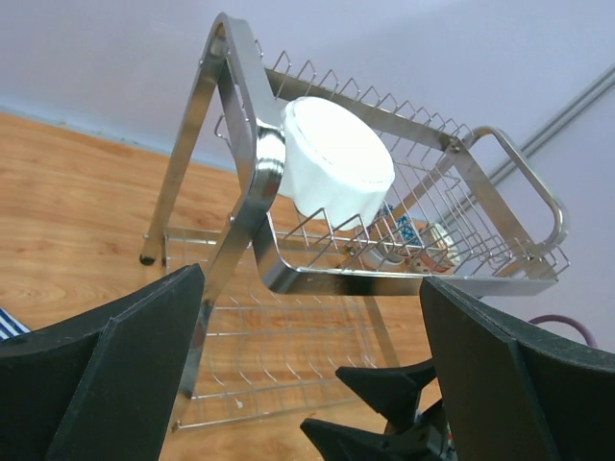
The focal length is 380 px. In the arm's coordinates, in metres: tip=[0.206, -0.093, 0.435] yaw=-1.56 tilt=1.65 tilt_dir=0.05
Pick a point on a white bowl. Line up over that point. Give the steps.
White bowl: at (338, 170)
Where the gripper would land: below the image
Offset right in the image: about 0.043 m
Offset up in the image: about 0.156 m
Image right, in the arm's axes = (cos(yaw), sin(yaw)) = (cos(-1.56), sin(-1.56)) = (0.011, -1.000)
Image up, in the arm's axes = (-sin(yaw), cos(yaw)) = (1.000, 0.011)
Move = offset right * image right + offset up * image up = 0.043 * (0.011, -1.000) + 0.156 * (1.000, 0.011) = (0.156, -0.041) m
Goal = tip + move = (0.206, -0.093) + (0.156, -0.041) = (0.362, -0.134) m
Distance to move = sqrt(0.156^2 + (-0.041)^2) = 0.161 m
Lined up already (within 0.02 m)? 0.161 >= 0.02, so no
